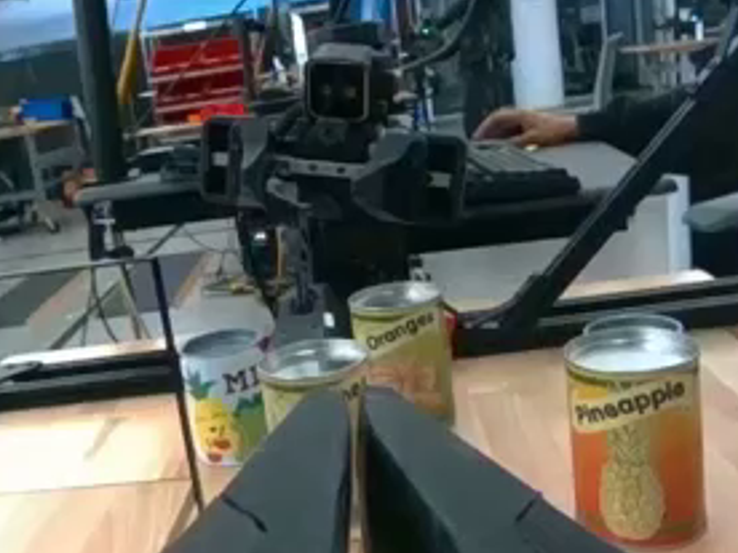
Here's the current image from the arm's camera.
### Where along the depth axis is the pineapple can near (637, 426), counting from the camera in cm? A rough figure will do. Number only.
45

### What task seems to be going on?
The gripper seems to be being used to handle cans on the table.

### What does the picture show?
A dark two-fingered gripper is near several cans with fruit labels on a wooden surface, with dark equipment and a person's hand by a keyboard in the background.

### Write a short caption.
A dark gripper reaches over a wooden table with fruit-labelled cans.

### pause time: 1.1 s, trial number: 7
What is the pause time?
The pause time is 1.1 s.

